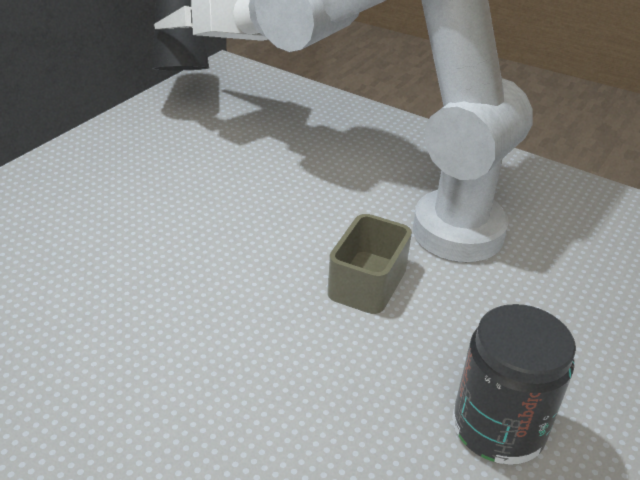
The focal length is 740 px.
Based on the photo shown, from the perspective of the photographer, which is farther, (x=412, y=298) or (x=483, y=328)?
(x=412, y=298)

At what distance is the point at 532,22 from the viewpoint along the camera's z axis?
2.98 metres

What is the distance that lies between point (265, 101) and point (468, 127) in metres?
0.47

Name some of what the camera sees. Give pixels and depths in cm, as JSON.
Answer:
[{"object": "bin", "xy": [372, 254], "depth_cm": 86.2}]

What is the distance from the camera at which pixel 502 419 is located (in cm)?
60.8

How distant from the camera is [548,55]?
9.914 ft

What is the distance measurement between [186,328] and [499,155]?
37.2 centimetres

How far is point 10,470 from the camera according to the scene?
0.62m

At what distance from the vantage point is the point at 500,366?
58.3cm

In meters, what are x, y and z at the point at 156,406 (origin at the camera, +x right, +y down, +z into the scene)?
(-0.151, 0.154, 0.682)

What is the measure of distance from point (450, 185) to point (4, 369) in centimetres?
50.3

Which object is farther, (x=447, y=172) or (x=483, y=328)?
(x=447, y=172)

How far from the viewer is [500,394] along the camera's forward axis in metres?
0.59

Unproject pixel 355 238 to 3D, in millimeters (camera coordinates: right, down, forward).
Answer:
(40, -2, 836)

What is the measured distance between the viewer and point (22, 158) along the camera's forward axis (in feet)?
3.27

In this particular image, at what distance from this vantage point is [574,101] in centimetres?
284.6

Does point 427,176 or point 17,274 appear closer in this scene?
point 17,274

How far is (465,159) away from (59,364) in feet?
1.52
